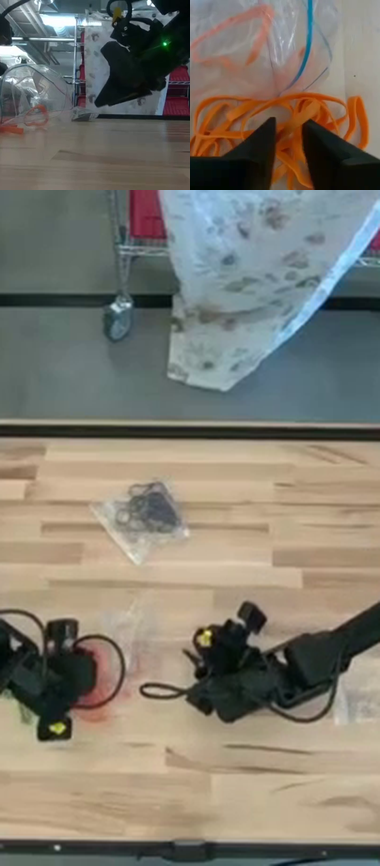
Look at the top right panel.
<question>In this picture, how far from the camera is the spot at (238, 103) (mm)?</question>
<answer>about 129 mm</answer>
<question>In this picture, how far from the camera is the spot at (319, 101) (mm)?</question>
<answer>about 126 mm</answer>
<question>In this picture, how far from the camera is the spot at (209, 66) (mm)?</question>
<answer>about 135 mm</answer>
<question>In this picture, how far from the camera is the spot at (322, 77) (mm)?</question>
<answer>about 135 mm</answer>
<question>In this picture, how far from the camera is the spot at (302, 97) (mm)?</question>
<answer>about 127 mm</answer>
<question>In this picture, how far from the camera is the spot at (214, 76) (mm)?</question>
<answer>about 134 mm</answer>
